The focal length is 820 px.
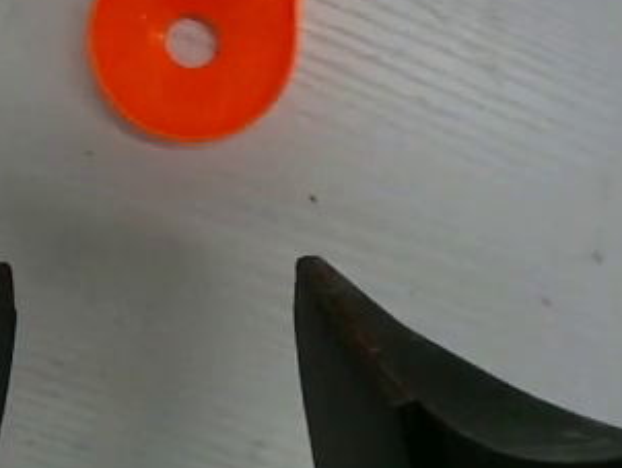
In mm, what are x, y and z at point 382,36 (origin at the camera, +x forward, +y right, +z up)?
(199, 17, 48)

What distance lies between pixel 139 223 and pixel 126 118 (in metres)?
0.03

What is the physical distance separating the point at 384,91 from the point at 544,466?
15.9cm

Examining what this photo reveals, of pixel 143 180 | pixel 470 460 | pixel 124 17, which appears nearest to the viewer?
pixel 470 460

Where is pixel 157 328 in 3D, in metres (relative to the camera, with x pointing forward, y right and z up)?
(0.203, -0.039, -0.024)

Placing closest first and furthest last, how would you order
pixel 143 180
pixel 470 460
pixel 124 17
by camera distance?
pixel 470 460, pixel 124 17, pixel 143 180

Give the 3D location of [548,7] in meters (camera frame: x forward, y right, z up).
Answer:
(0.204, 0.057, 0.055)

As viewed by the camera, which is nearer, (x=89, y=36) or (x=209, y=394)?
(x=89, y=36)

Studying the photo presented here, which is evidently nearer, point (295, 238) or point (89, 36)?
point (89, 36)

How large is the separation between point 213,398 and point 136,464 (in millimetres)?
26

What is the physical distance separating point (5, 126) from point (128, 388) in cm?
7.3

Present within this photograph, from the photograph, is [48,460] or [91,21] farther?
[48,460]

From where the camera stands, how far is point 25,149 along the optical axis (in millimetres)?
191

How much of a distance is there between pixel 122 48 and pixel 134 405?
0.295 feet

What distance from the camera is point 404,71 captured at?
0.20 meters

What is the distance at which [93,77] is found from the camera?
19.0 centimetres

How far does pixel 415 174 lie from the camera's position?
20.6cm

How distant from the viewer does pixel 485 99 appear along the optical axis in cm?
20.6

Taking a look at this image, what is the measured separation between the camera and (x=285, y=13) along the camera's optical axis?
17.7 centimetres

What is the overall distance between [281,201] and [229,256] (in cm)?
1.9

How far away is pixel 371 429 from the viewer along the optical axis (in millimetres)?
93

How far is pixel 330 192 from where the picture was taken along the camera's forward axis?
0.20 meters

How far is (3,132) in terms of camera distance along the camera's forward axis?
0.19 m
